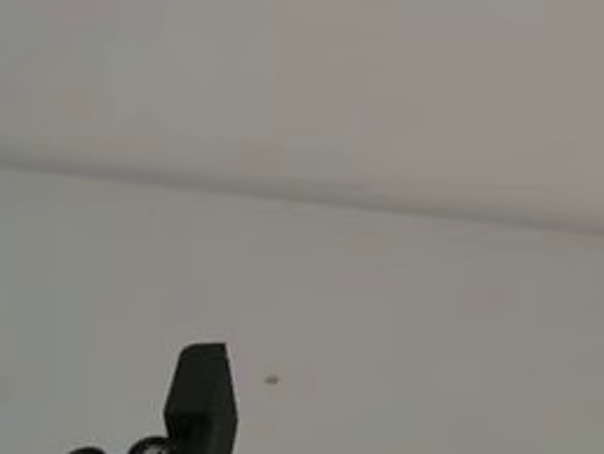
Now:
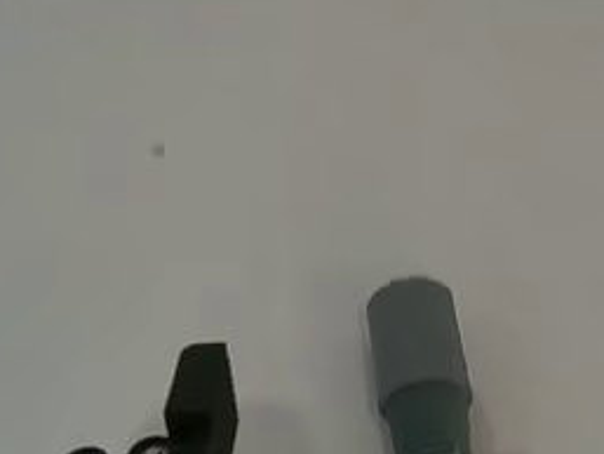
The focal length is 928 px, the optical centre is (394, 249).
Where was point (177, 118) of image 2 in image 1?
[279, 339]
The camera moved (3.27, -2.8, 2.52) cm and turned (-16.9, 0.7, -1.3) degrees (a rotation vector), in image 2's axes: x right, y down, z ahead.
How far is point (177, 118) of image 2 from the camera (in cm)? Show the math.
Same point in image 1: (279, 339)
Lens distortion: small
Corrected for the turn = (279, 339) rotated by (16.9, -0.7, 1.3) degrees = (267, 60)
Shift in x = 267 − 177 = 90 px
Pixels from centre = 267 − 394 = -127 px
Depth = (focal length × move right − pixels from centre × move ahead) ÷ shift = (928 × 3.27 − (-127) × 2.52) ÷ 90 = (3034.56 − (-320.04)) ÷ 90 = 3354.6 ÷ 90 = 37.3 cm
